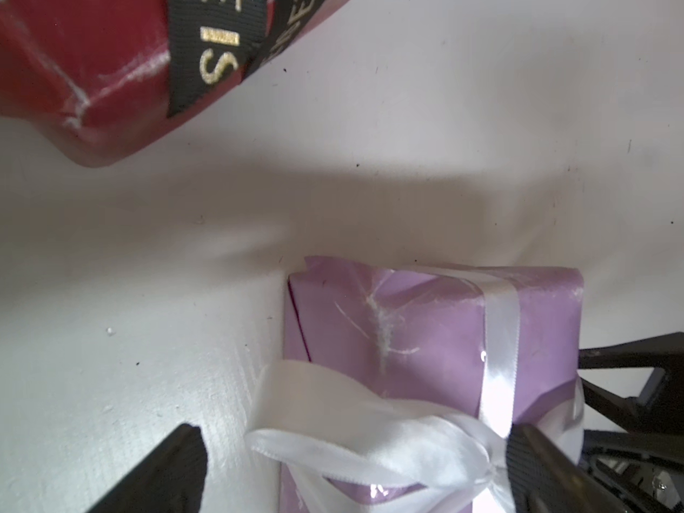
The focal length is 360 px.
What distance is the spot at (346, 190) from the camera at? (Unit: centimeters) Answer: About 19.1 cm.
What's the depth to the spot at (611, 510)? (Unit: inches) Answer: About 2.6 in.
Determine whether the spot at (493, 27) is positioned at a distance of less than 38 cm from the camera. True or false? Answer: True.
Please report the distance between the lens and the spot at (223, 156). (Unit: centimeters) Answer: About 16.0 cm.
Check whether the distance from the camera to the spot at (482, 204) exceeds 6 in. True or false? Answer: True.
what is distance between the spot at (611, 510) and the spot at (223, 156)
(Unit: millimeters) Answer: About 162 mm.
